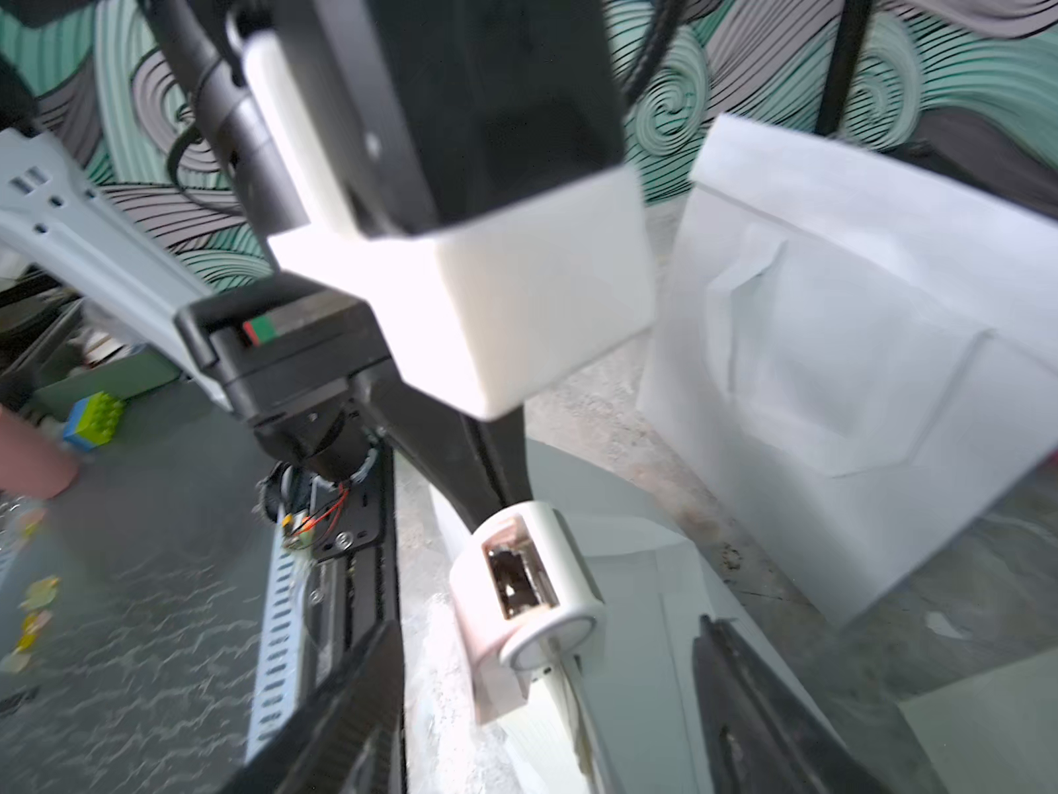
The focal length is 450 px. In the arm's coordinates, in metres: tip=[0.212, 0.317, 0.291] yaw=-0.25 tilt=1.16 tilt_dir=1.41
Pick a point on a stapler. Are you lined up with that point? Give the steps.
Stapler: at (529, 606)
Spot straight below the gripper: (546, 652)
Offset right in the image: about -0.004 m
Offset up in the image: about 0.009 m
Image right, in the arm's axes = (cos(yaw), sin(yaw)) = (cos(-0.25), sin(-0.25)) = (0.969, -0.247)
Image up, in the arm's axes = (-sin(yaw), cos(yaw)) = (0.247, 0.969)
Move = offset right * image right + offset up * image up = -0.004 * (0.969, -0.247) + 0.009 * (0.247, 0.969) = (-0.002, 0.010) m
New position = tip + move = (0.212, 0.317) + (-0.002, 0.010) = (0.210, 0.327) m
Distance to move = sqrt((-0.002)^2 + 0.010^2) = 0.010 m
Lined up (within 0.02 m)? 0.010 < 0.02, so yes
